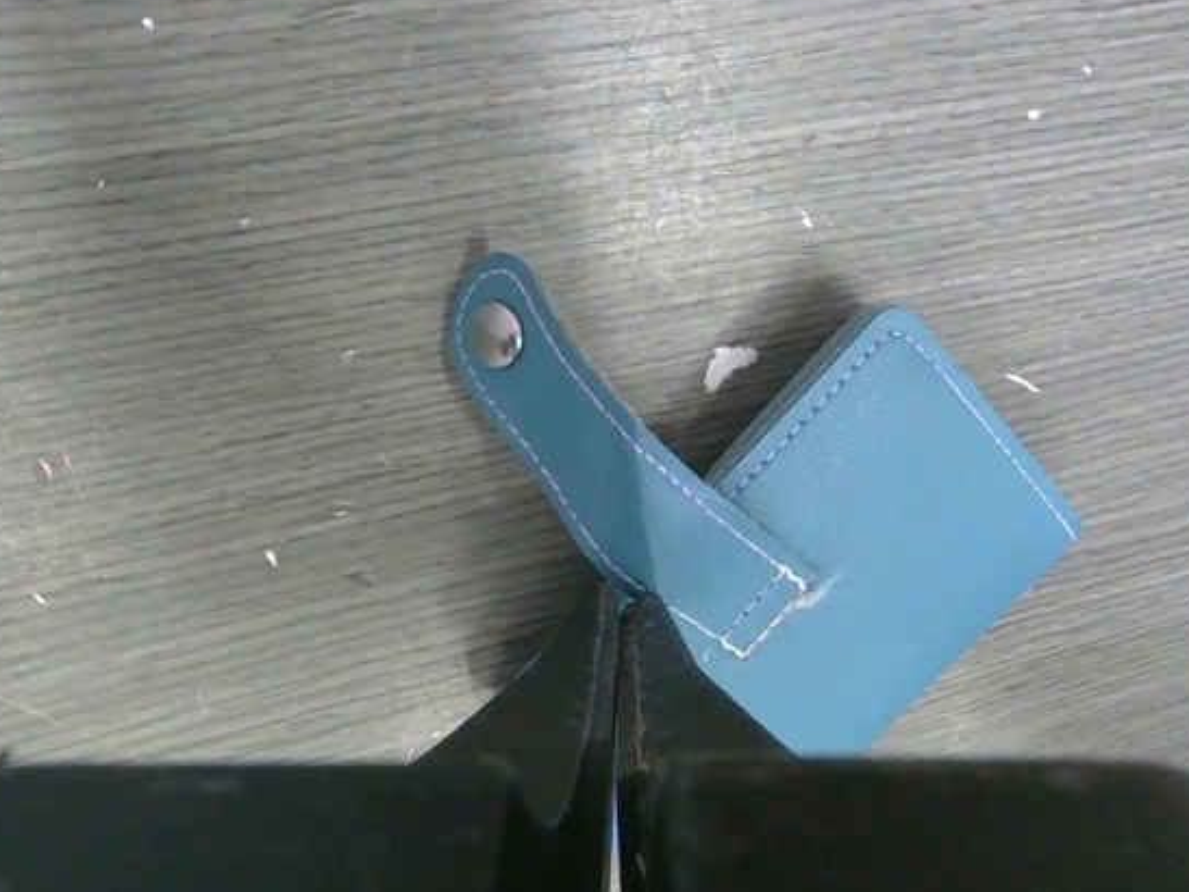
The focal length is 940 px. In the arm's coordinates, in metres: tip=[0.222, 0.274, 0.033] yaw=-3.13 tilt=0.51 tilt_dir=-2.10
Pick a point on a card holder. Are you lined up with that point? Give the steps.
Card holder: at (896, 499)
Where the gripper would land: (578, 542)
Offset right in the image ≈ 0.049 m
Offset up in the image ≈ 0.012 m
Image right, in the arm's axes = (cos(yaw), sin(yaw)) = (cos(-3.13), sin(-3.13)) = (-1.000, -0.012)
Image up, in the arm's axes = (-sin(yaw), cos(yaw)) = (0.012, -1.000)
Move = offset right * image right + offset up * image up = 0.049 * (-1.000, -0.012) + 0.012 * (0.012, -1.000) = (-0.049, -0.013) m
Goal = tip + move = (0.222, 0.274) + (-0.049, -0.013) = (0.173, 0.261) m
Length of the move = sqrt((-0.049)^2 + (-0.013)^2) = 0.051 m
Lined up (within 0.02 m)? 0.051 >= 0.02, so no
